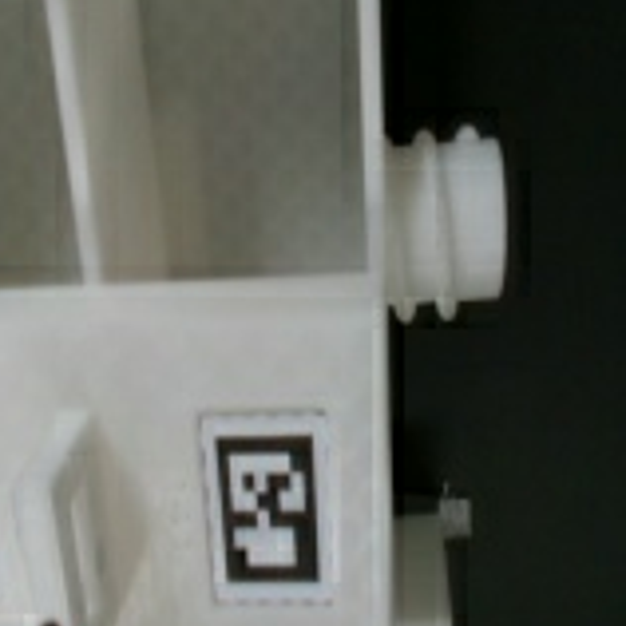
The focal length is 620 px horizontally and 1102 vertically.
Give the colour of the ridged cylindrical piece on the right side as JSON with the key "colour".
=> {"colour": "white"}
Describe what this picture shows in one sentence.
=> A blurry close-up of a white plastic structure with a ridged cylindrical piece sticking out of its right side and a printed black-and-white square-patterned marker on its front, against a dark background.
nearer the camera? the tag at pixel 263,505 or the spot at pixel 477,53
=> tag at pixel 263,505
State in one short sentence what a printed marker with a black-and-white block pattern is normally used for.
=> It is normally used to let a camera identify and locate an object.
